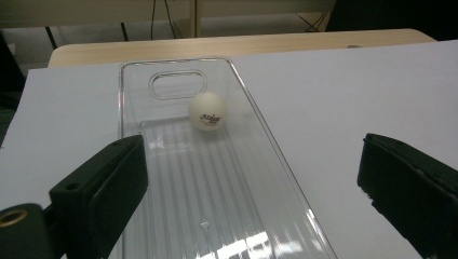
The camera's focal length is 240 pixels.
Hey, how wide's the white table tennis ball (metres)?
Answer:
0.037 m
